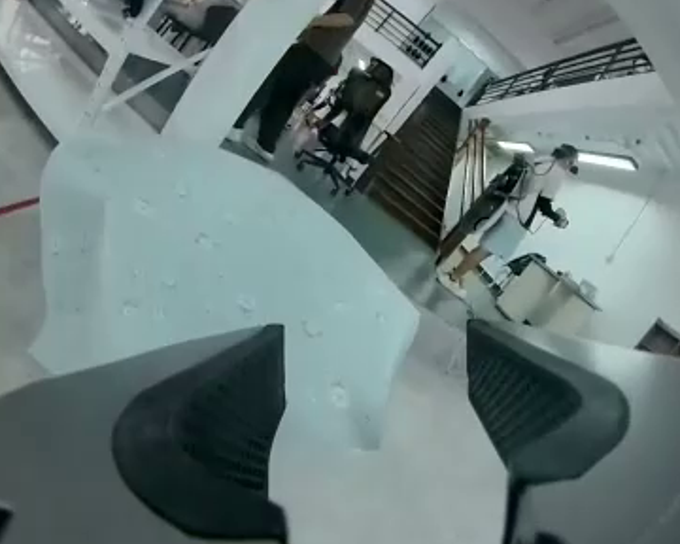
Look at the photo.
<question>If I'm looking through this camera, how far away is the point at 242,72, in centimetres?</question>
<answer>111.4 centimetres</answer>
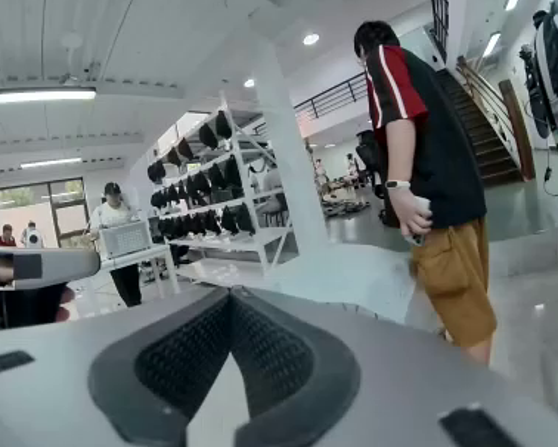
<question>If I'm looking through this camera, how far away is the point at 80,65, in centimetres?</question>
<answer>143.4 centimetres</answer>
